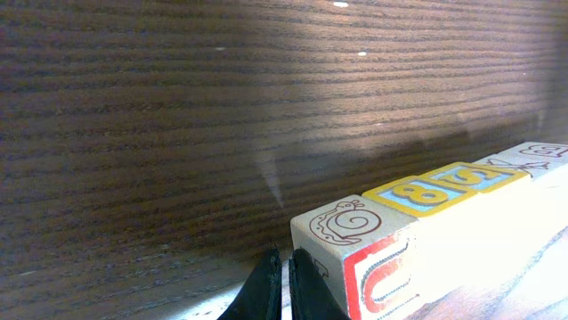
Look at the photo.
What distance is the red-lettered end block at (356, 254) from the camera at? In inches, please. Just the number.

3.0

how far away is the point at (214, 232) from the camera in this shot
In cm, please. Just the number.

8.8

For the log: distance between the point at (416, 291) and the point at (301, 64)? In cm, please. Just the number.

7.9

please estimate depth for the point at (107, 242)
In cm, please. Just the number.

7.5

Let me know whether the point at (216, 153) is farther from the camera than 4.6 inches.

no

